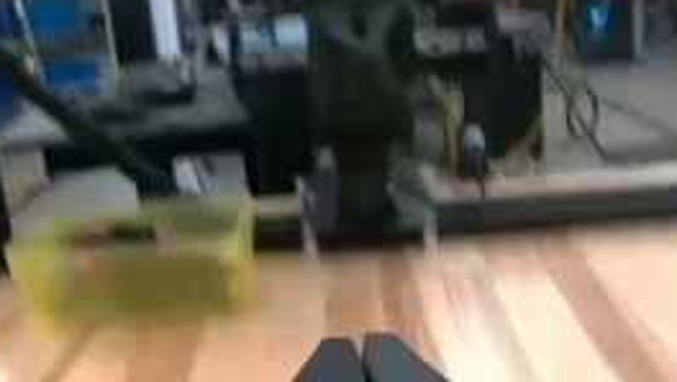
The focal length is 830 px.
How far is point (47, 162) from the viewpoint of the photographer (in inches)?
43.74

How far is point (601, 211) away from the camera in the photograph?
761 mm

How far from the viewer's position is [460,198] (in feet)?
2.722

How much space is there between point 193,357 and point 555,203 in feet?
1.282

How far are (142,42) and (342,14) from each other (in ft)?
4.756

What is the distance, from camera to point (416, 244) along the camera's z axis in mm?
750

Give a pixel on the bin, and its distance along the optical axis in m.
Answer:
(132, 260), 0.607 m

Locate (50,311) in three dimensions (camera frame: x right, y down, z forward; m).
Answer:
(-0.225, 0.094, 0.623)

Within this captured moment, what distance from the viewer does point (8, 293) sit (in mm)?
715

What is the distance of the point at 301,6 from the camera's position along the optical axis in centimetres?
60.6

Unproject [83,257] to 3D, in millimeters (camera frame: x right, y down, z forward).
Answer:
(-193, 50, 608)

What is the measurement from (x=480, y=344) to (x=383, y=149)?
24.2cm

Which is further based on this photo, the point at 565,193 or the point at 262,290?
the point at 565,193

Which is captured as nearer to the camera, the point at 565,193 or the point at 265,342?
the point at 265,342

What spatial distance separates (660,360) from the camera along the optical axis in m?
0.514

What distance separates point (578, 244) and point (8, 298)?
495 millimetres

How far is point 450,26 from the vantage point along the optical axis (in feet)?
1.970
